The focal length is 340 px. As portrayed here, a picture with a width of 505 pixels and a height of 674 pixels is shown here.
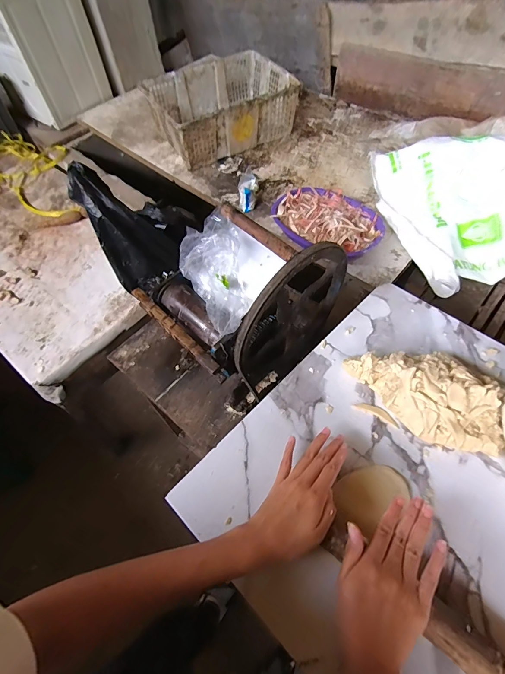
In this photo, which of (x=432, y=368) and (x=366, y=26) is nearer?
(x=432, y=368)

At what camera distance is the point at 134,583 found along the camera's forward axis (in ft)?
1.026

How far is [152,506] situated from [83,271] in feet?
2.815

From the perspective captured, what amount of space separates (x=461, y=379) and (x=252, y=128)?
1093 millimetres

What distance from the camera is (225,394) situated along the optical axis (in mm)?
745

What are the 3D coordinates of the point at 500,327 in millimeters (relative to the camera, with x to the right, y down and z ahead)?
(721, -28, 996)

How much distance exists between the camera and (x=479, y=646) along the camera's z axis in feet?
1.031

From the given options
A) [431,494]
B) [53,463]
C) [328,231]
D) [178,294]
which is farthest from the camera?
[53,463]

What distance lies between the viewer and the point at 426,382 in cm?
44.4

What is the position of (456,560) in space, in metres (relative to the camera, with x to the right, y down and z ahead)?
(0.225, 0.247, 0.379)

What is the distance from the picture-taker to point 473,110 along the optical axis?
1.176 m

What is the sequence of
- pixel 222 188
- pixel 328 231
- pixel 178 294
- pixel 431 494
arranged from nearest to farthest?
1. pixel 431 494
2. pixel 178 294
3. pixel 328 231
4. pixel 222 188

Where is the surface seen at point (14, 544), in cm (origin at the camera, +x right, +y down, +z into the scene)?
(-82.0, 71.5, 118.4)

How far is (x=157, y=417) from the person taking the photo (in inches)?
52.92

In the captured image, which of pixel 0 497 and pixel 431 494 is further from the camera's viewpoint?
pixel 0 497

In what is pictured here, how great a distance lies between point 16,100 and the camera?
1.501 meters

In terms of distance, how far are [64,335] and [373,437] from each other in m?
0.776

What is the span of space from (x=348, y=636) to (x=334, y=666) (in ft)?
0.160

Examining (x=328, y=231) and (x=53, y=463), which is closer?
(x=328, y=231)

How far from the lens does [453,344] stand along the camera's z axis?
531mm

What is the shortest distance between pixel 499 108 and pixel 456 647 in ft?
4.801

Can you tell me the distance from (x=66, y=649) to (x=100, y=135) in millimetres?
1632

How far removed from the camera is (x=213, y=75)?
127.4 centimetres
